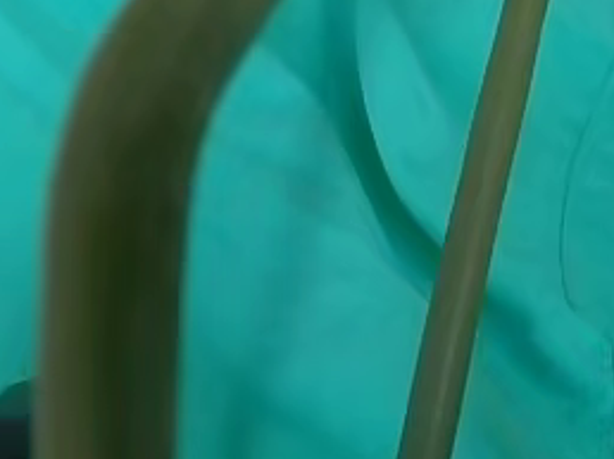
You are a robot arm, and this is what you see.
**Is the spot at (320, 419) nearer the camera than the spot at (331, 41) is?
A. Yes
B. No**
A. Yes

**The spot at (362, 170) and the spot at (301, 453): which of them is farther from the lens?
A. the spot at (301, 453)
B. the spot at (362, 170)**
B. the spot at (362, 170)

**How much distance separates the camera from the spot at (8, 101)?
A. 65 mm
B. 93 mm
C. 195 mm
D. 135 mm**
C. 195 mm

**Estimate depth: the spot at (591, 272).
A. 105 mm
B. 181 mm**
B. 181 mm

